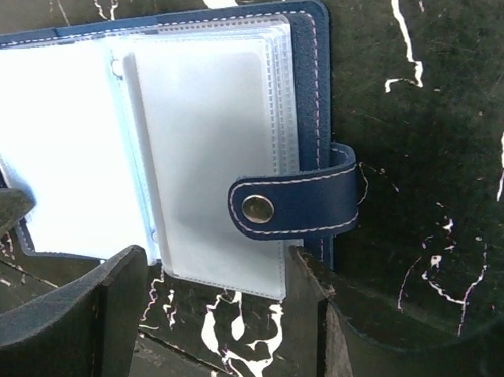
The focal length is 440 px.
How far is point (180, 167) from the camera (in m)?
0.157
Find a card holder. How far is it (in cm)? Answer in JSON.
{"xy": [150, 118], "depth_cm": 15.3}
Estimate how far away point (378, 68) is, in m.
0.122
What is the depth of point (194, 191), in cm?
16.0
